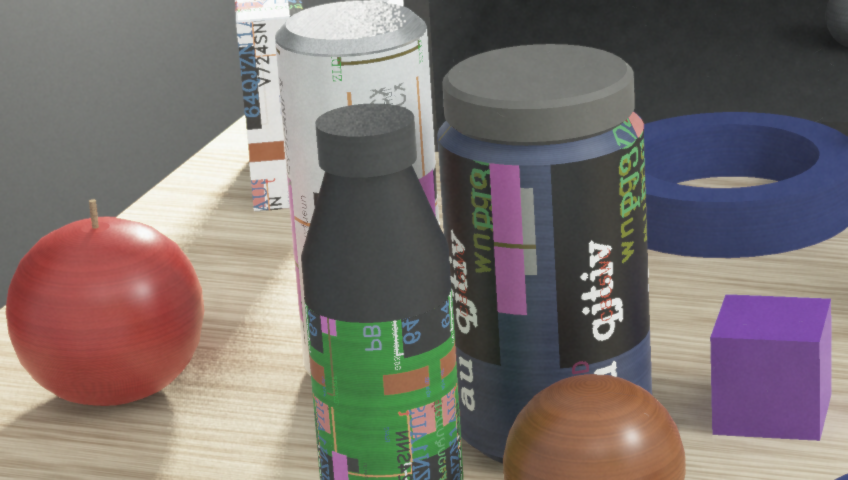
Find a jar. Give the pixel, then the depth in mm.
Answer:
(542, 228), 820 mm

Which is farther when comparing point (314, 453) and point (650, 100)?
point (650, 100)

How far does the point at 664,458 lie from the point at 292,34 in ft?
0.687

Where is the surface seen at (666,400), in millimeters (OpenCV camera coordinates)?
(85, 57, 904)

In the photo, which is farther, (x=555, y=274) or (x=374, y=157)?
(x=555, y=274)

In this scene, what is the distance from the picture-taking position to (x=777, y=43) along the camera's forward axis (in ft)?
4.050

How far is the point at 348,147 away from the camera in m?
0.762

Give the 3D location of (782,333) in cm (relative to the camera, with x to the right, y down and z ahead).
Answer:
(12.1, 3.1, 86.2)

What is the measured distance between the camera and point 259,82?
1079mm

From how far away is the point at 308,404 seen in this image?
919 millimetres

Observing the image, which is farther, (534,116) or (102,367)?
(102,367)

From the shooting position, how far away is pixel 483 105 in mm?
814

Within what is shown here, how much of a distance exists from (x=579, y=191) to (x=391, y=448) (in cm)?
10.3

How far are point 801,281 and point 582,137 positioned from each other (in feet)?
0.685

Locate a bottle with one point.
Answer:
(379,306)

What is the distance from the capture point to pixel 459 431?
80.8 centimetres

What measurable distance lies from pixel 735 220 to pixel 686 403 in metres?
0.135

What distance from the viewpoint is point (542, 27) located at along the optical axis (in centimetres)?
128.2

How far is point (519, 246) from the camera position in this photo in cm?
82.4
